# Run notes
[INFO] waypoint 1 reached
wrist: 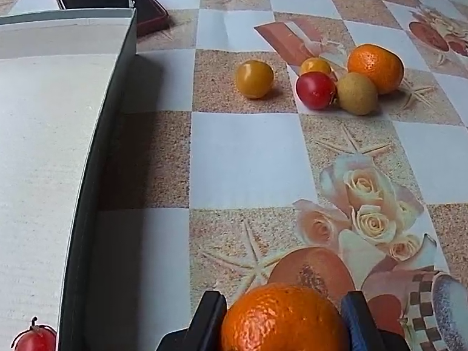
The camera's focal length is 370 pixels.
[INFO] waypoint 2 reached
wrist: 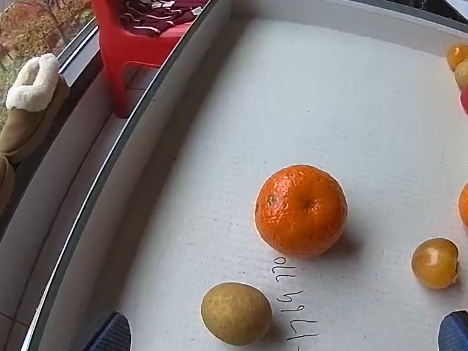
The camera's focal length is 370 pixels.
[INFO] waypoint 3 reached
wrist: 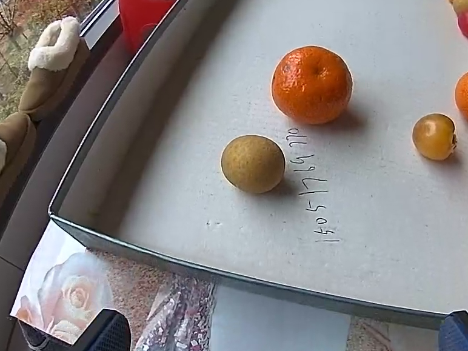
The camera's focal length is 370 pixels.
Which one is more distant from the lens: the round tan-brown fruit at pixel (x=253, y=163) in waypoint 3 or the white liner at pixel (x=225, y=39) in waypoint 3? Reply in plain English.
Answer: The white liner, by depth.
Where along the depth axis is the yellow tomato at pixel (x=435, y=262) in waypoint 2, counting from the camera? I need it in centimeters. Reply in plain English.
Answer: Roughly 15.3 cm from the viewpoint.
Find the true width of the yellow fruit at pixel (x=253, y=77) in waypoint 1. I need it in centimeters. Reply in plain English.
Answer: That'd be about 2.4 cm.
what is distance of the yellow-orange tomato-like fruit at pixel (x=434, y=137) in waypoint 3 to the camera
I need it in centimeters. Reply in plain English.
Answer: Looks like 16.8 cm.
